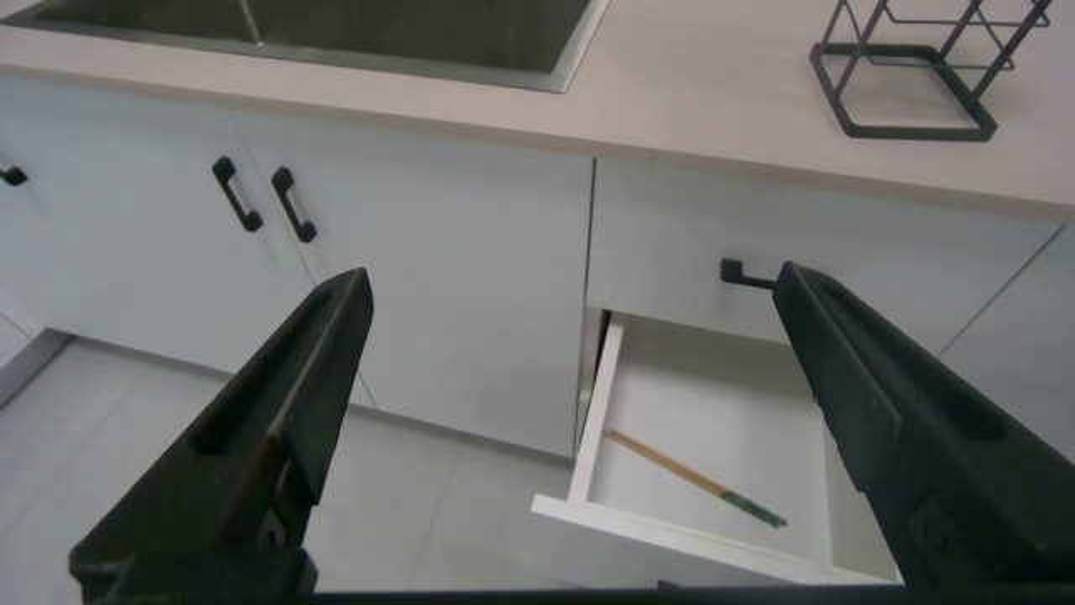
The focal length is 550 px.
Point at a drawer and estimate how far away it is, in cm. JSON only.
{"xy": [928, 259], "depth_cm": 48.6}
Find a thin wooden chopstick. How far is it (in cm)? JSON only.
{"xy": [629, 442], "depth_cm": 74.4}
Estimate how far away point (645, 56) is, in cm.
57.6
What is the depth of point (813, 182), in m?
0.45
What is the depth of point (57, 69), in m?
0.56
